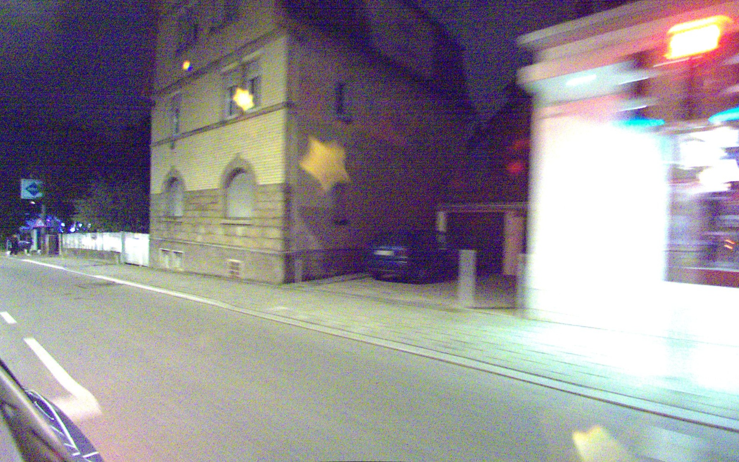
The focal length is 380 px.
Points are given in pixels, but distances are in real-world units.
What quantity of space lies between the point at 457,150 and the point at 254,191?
9.66 metres

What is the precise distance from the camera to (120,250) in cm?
1855

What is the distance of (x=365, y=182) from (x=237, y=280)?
4900mm

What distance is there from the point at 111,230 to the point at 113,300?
15.5 metres

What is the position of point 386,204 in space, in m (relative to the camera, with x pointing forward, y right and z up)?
(13.27, 0.77, 0.84)

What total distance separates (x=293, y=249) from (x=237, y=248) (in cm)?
216

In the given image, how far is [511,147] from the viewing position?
963 inches

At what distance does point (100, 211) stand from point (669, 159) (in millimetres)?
25780

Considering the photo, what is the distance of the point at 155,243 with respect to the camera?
15590mm

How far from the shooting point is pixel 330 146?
36.8ft

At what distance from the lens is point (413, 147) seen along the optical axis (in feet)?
47.2

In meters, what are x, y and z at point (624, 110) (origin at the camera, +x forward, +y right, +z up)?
(5.16, 3.50, 1.56)

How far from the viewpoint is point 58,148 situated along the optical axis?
32780 millimetres

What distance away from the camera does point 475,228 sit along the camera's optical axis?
1323 centimetres

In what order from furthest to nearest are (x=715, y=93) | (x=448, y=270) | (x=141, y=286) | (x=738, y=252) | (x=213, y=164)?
(x=213, y=164) > (x=448, y=270) > (x=141, y=286) > (x=738, y=252) > (x=715, y=93)

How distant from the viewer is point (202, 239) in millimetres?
12995

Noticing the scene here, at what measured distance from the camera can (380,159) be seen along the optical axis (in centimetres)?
1293

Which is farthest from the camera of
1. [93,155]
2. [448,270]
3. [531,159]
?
[93,155]

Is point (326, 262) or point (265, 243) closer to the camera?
point (265, 243)

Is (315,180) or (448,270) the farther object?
(448,270)

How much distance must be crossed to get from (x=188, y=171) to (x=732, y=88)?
14.1 metres

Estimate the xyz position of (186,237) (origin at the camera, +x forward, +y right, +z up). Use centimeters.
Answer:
(1391, -644, -28)

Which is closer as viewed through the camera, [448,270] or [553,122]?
[553,122]
